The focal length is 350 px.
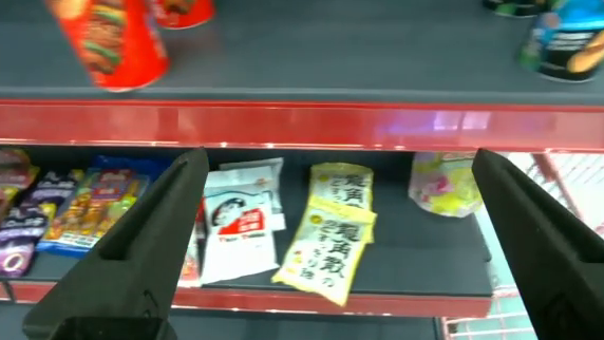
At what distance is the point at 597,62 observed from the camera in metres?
0.271

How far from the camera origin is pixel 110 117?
1.012 feet

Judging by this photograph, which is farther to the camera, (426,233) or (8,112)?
(426,233)

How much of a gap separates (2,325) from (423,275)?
113.3cm

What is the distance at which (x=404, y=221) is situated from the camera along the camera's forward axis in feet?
2.257

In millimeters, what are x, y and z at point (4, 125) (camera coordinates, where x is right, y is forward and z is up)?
(-265, 320, 40)

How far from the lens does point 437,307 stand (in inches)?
23.63

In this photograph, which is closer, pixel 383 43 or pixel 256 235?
pixel 383 43

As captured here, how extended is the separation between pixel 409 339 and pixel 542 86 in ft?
2.686

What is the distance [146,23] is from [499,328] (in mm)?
1172

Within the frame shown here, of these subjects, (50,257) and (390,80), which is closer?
(390,80)

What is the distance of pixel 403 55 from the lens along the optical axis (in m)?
0.327

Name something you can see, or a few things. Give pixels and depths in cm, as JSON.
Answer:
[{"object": "red can", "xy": [109, 29], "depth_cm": 27.0}, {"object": "dark can", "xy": [578, 29], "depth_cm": 25.8}]

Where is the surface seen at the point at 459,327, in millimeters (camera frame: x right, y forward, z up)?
(462, 1007, -463)

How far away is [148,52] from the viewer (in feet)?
0.990

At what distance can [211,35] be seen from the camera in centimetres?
37.1

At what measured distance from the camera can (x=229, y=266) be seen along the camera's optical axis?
62.8 centimetres

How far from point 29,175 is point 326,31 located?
2.604 feet
